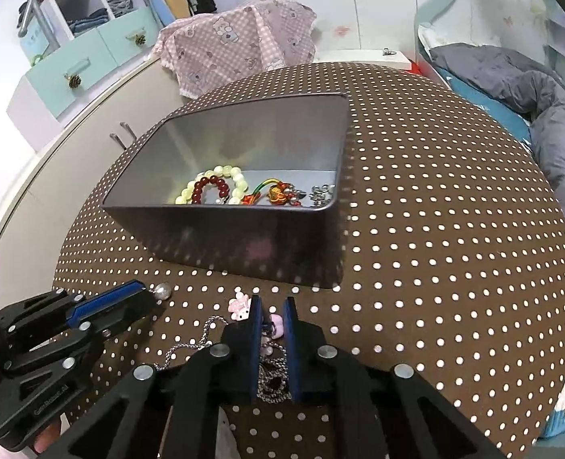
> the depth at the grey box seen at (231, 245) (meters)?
0.12 m
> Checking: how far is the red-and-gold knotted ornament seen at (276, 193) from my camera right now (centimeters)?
17 cm
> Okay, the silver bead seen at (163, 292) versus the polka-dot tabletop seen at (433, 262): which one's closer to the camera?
the polka-dot tabletop
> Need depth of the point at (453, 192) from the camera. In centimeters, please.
15 cm
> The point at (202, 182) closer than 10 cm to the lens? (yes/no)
no
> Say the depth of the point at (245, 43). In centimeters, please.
78 cm
